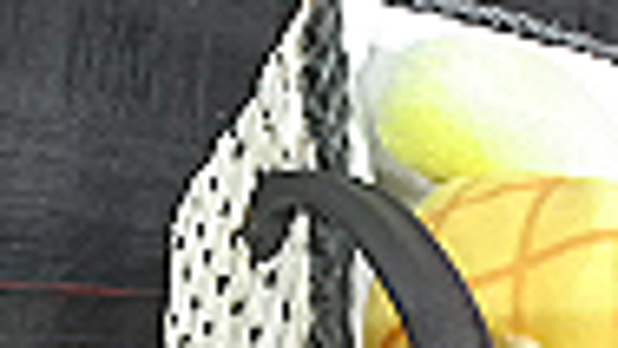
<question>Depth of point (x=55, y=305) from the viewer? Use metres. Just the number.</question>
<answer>0.682</answer>
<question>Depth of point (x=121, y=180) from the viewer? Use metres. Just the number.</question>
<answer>0.738</answer>
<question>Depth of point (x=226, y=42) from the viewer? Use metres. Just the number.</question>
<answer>0.833</answer>
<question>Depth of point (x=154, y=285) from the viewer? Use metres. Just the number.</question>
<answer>0.733</answer>
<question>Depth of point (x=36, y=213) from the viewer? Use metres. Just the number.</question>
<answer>0.692</answer>
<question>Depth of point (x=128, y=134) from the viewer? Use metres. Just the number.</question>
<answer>0.752</answer>
